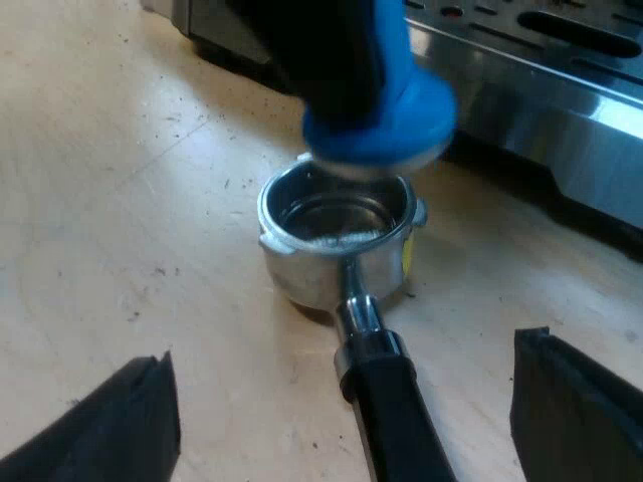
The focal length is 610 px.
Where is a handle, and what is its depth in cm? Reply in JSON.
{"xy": [403, 447], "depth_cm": 18.0}
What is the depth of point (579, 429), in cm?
8.8
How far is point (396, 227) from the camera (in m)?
0.219
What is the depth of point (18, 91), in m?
0.347
